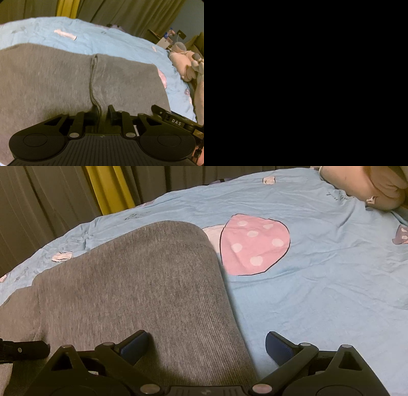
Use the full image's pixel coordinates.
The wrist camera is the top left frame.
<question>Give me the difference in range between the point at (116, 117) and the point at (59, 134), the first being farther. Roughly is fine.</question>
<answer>44 mm</answer>
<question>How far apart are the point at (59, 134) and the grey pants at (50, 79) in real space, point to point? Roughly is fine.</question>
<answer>123 mm</answer>
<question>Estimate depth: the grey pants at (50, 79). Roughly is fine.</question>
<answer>153 mm</answer>
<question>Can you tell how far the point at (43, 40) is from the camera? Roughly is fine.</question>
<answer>216 mm</answer>
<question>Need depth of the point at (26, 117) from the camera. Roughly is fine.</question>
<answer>108 mm</answer>
